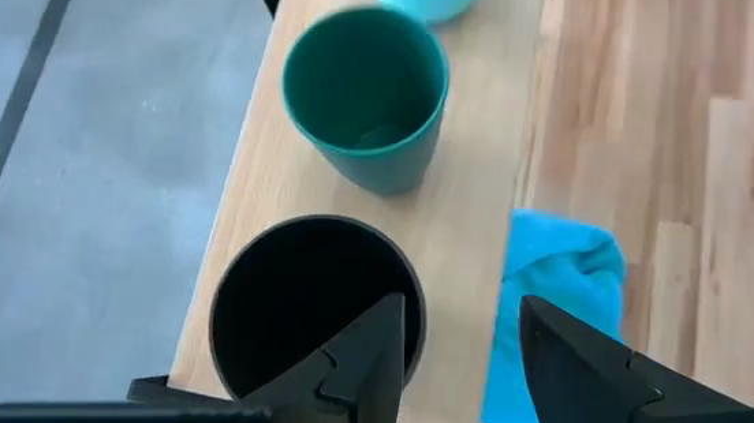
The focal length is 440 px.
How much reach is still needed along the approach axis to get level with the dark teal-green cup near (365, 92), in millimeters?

It's 190 millimeters.

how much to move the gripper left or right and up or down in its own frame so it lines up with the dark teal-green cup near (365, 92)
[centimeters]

Move 5.0 centimeters to the left and 4.8 centimeters up.

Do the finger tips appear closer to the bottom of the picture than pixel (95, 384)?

No.

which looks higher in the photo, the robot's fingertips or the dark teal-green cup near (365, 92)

In the photo, the dark teal-green cup near (365, 92) appears higher than the robot's fingertips.

